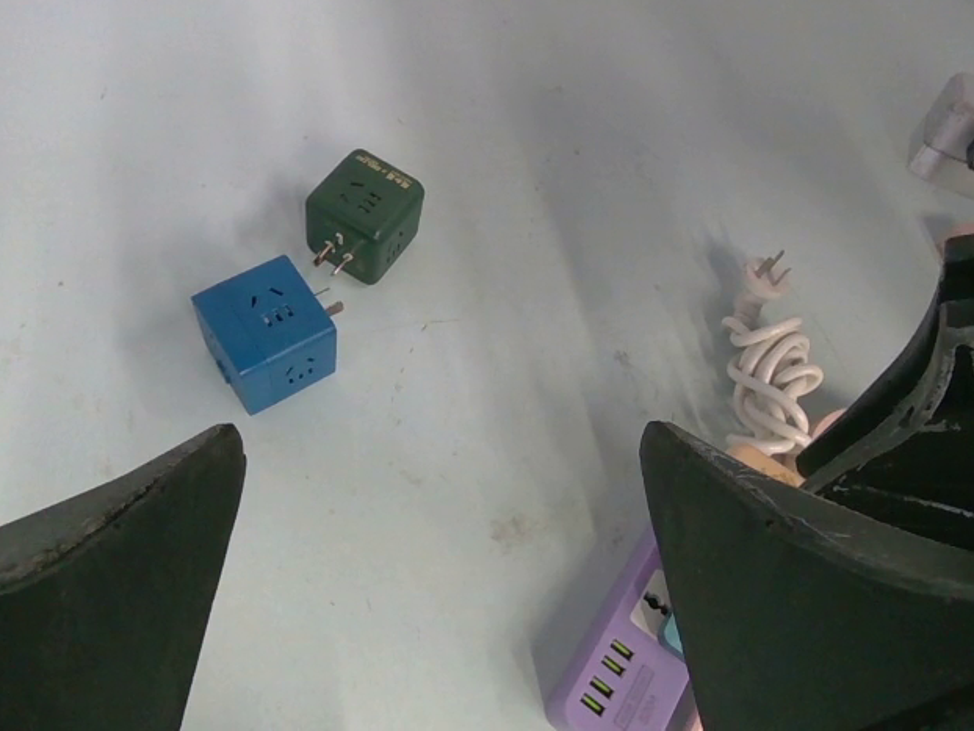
> Left/right offset of the dark green cube with respect to the end effector, in metres? No need to be exact.
left 0.05
> tcp to the dark green cube along the approach axis, how far
Use metres. No need to be exact. Just the number.
0.25
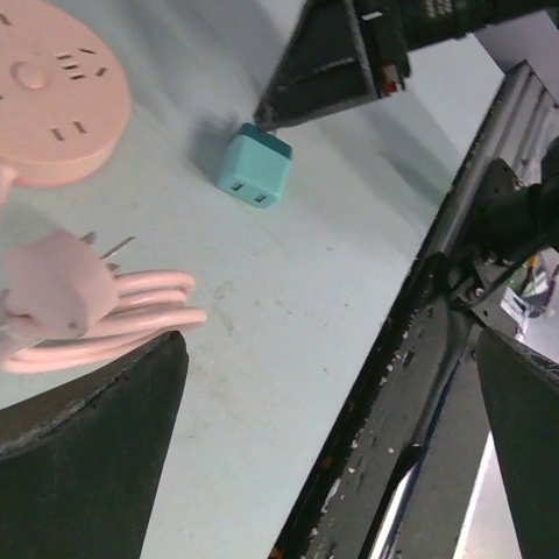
> Left/right offset of the teal plug at column 250, row 181 with respect to the end effector, in metres? No need to be exact.
left 0.06
> tcp to the teal plug at column 250, row 181 along the approach axis, how far
Use metres. No need to be exact. Just the number.
0.18
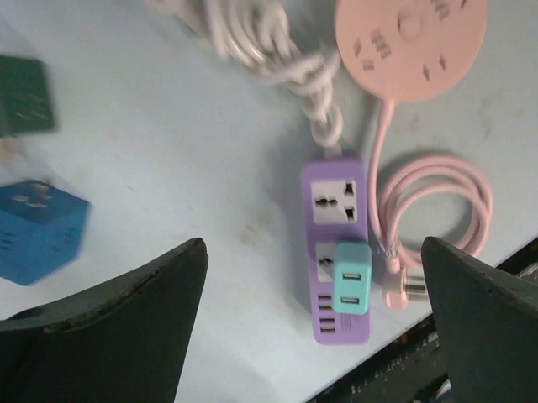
> Left/right offset of the teal plug with respect to the end effector, in metres? No need to be exact.
right 0.02
> tcp to the purple power strip along the approach axis, how far
Use metres. No need to be exact. Just the number.
0.11
